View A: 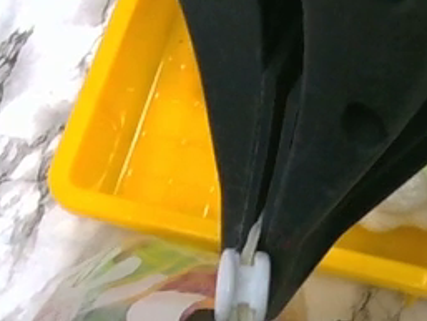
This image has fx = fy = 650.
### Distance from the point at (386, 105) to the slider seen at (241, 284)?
5.8 cm

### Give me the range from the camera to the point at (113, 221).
33.7 cm

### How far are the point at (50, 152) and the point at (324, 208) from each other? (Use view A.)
32.6 cm

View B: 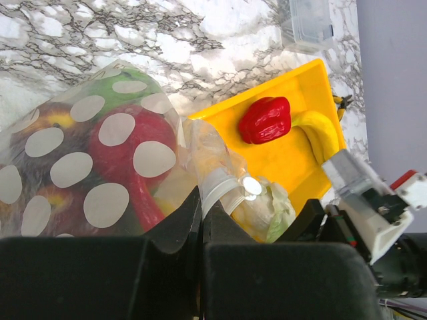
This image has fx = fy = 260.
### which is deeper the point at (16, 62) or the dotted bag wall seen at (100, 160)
The point at (16, 62)

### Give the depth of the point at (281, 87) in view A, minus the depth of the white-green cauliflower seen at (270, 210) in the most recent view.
-26.7 cm

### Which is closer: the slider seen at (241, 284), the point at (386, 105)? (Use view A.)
The point at (386, 105)

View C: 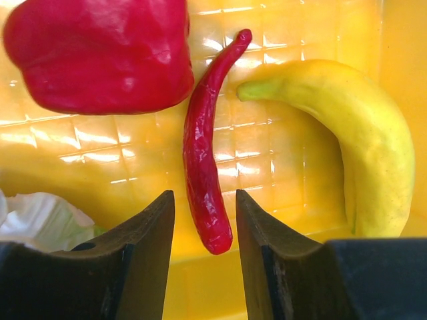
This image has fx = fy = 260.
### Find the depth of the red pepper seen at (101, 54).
11.3 cm

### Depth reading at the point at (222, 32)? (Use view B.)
44.7 cm

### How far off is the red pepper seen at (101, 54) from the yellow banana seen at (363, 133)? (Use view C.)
13.5 cm

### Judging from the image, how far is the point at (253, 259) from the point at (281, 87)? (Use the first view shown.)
4.4 cm

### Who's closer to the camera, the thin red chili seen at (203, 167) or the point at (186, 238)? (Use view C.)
The thin red chili seen at (203, 167)

